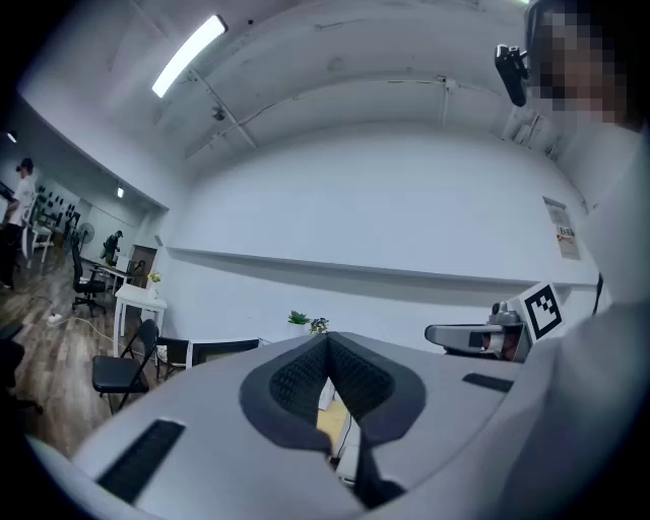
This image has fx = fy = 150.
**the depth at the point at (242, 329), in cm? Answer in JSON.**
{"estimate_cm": 112.5}

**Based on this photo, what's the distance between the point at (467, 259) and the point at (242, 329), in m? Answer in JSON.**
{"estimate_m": 1.646}

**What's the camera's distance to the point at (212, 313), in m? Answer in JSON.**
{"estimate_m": 1.276}

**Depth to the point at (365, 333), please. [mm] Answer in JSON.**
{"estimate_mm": 861}

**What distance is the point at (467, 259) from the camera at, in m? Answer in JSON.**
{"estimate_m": 0.659}

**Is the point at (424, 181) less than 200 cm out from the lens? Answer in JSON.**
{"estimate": true}

